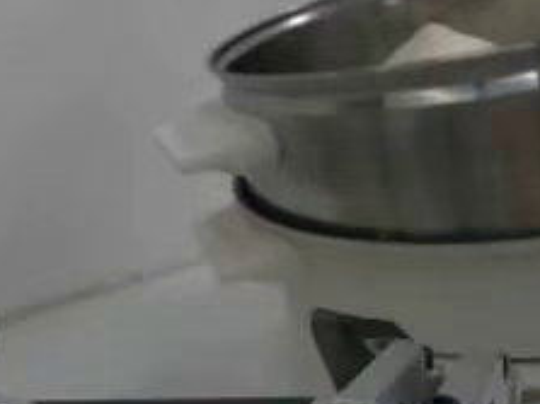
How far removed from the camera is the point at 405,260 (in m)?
0.341

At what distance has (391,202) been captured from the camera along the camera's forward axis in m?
0.335

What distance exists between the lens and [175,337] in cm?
61.7

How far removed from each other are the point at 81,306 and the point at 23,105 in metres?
0.186

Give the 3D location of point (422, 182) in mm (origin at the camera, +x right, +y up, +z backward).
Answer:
(57, 8, -324)

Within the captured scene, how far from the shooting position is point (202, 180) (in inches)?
28.53

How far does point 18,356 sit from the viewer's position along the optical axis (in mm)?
635

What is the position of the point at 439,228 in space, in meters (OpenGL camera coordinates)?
(0.064, -0.010, -0.330)

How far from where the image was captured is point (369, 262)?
35.3cm

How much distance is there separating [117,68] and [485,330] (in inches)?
16.72

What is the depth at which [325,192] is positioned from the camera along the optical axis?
356 millimetres

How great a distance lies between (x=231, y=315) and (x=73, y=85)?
234mm

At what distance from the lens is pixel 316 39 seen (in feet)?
1.740

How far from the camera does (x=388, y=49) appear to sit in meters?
0.560

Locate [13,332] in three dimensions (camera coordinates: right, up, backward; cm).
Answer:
(-22.5, -11.6, -67.9)

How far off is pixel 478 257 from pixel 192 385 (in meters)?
0.280

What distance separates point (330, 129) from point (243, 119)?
0.176 feet

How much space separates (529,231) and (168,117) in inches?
16.95
